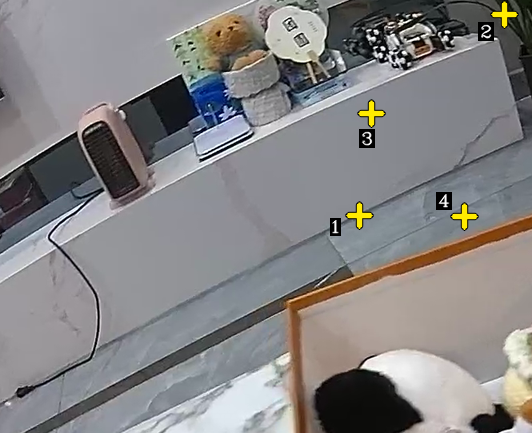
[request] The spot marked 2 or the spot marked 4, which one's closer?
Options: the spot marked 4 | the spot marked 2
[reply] the spot marked 4
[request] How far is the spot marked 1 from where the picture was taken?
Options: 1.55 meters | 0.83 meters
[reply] 1.55 meters
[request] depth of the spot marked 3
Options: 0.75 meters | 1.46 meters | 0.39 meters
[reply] 1.46 meters
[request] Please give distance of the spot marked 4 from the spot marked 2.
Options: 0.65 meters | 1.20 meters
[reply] 0.65 meters
